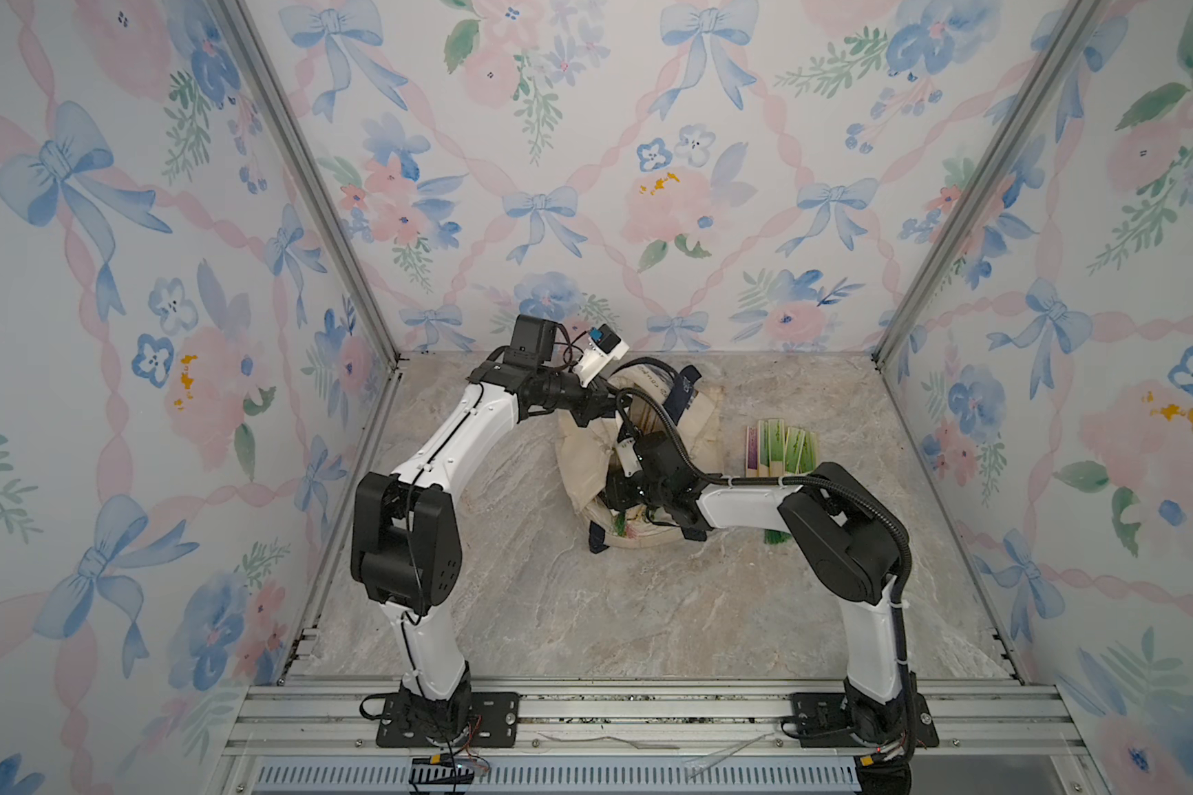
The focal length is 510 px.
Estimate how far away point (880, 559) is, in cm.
53.6
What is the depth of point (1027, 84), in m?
0.807
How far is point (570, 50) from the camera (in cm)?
79.6
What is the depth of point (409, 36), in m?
0.780
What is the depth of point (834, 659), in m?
0.818
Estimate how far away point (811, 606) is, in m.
0.866
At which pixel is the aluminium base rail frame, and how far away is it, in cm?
(575, 738), 74.7 cm
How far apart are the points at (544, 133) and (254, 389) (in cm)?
63.0
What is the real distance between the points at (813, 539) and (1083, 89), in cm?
79.9
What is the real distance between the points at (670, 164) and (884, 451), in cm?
71.7
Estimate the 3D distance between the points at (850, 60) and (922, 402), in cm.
69.4
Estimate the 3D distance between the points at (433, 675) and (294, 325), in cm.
65.1
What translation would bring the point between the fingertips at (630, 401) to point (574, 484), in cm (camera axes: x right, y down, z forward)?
-9.6, 14.6, 6.2
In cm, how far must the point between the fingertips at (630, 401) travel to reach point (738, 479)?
23.1
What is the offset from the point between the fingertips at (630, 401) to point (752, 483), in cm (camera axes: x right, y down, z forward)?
14.8, 10.8, -17.8
